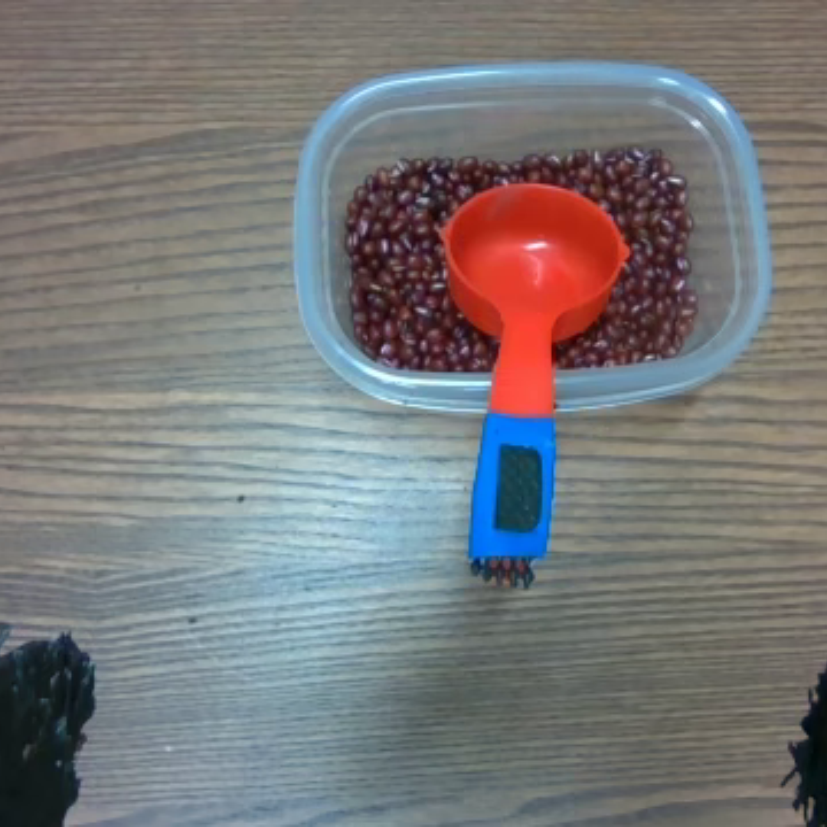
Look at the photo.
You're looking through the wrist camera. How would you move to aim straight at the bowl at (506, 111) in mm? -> Right by 16 mm; up by 58 mm.
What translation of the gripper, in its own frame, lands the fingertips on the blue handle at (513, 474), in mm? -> Right by 15 mm; down by 37 mm; forward by 119 mm.
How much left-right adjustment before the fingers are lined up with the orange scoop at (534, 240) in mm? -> Right by 29 mm.
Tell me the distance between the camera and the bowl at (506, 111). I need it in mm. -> 269 mm.
